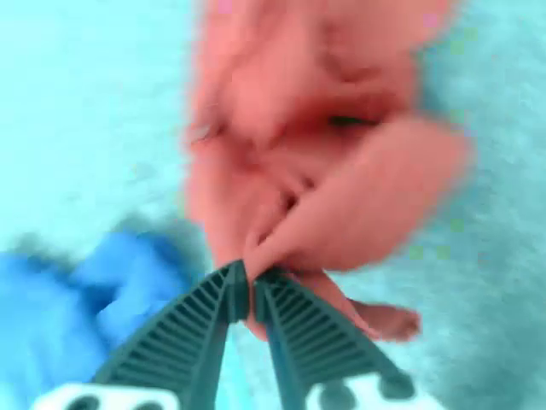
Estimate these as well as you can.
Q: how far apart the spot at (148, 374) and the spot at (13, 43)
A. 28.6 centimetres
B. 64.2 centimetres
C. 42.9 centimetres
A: A
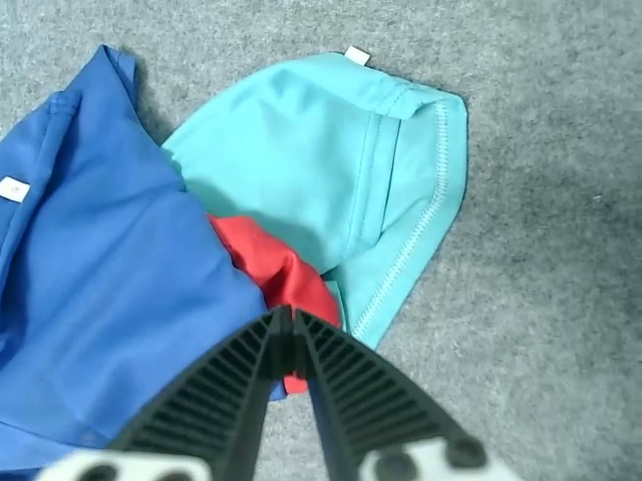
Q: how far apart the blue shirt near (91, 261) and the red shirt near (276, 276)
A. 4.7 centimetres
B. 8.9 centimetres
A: B
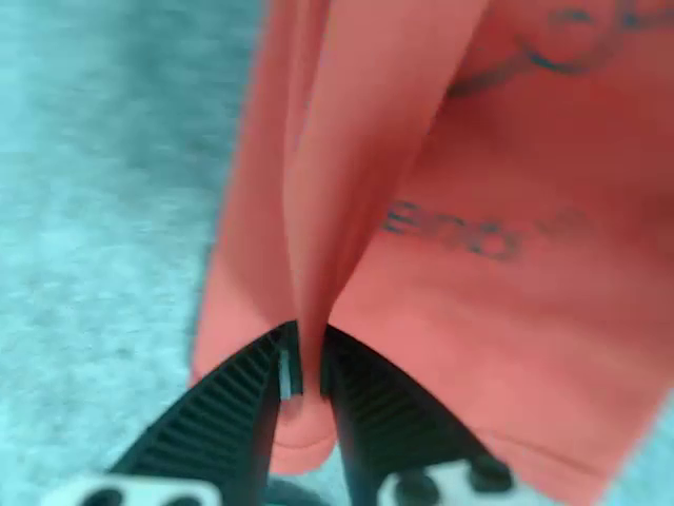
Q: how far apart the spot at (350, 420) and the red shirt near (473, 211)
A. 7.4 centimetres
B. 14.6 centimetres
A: A
